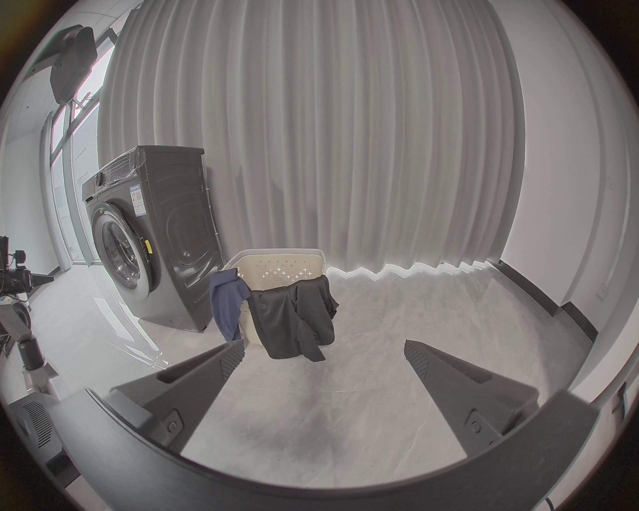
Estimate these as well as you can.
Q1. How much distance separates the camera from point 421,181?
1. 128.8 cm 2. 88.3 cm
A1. 2

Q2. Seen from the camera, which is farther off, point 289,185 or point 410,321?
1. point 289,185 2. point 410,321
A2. 1

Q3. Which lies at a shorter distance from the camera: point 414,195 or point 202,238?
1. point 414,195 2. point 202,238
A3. 2

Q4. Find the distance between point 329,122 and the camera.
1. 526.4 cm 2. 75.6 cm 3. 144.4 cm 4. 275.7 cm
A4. 2

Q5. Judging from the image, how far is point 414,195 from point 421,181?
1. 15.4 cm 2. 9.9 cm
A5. 2

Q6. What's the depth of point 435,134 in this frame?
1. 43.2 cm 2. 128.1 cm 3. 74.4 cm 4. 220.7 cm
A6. 3

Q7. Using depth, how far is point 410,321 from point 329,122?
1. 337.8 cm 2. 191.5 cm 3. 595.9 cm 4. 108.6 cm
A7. 4

